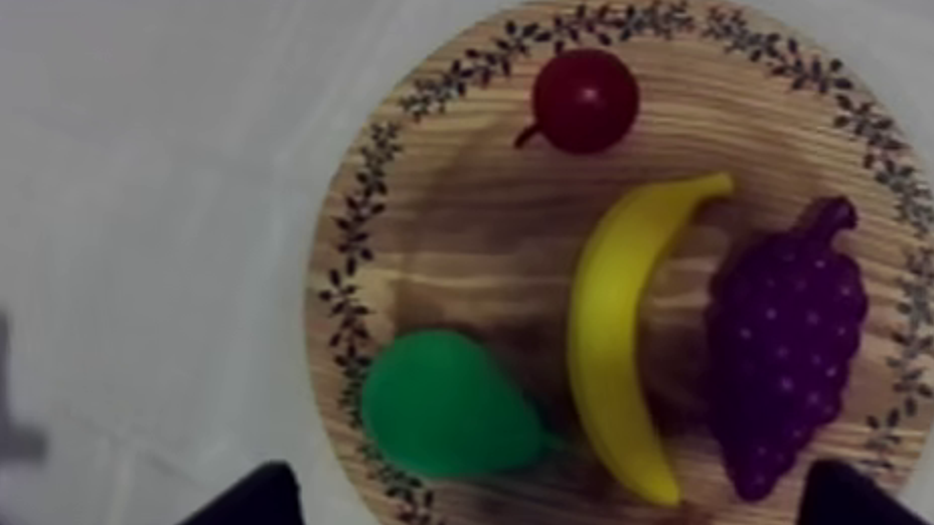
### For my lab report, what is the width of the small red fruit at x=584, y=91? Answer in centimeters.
4.6 cm

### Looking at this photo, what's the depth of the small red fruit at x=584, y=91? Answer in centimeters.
32.0 cm

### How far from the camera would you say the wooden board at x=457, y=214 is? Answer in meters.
0.364 m

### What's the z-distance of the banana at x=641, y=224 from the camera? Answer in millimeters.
327 mm

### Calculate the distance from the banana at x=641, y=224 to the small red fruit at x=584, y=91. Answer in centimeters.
6.2 cm

